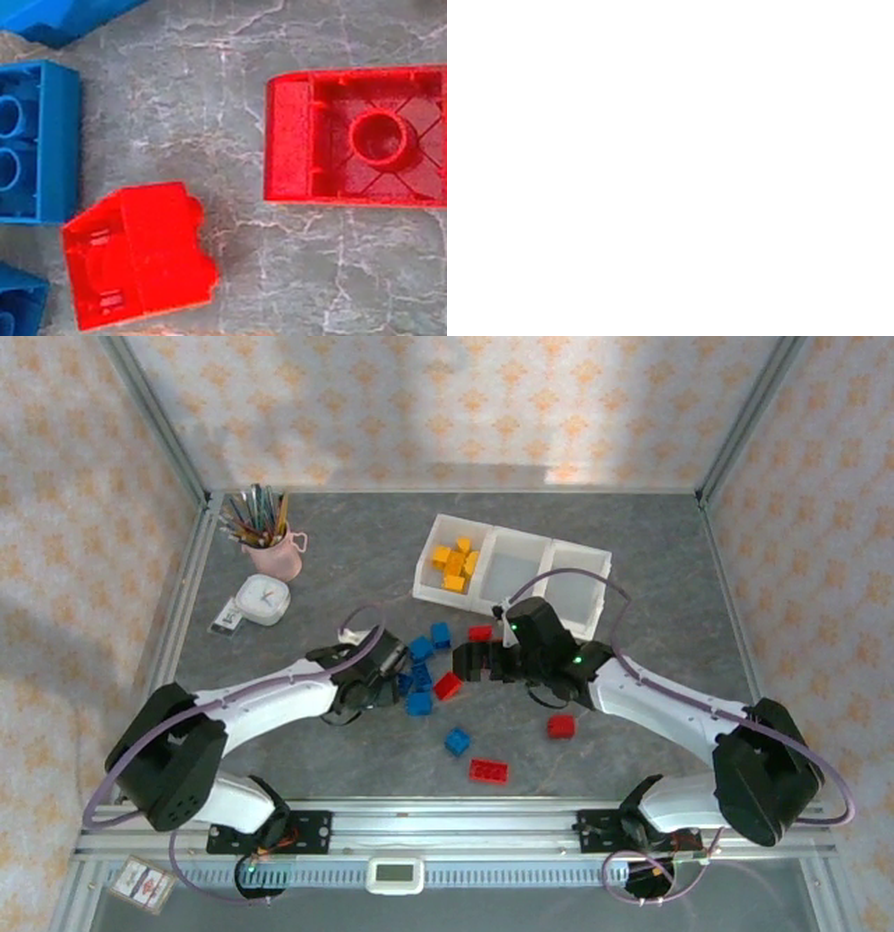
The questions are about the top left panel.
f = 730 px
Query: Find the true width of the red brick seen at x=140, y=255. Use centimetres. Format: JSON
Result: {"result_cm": 3.2}
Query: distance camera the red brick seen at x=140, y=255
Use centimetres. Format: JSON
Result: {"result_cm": 17.7}
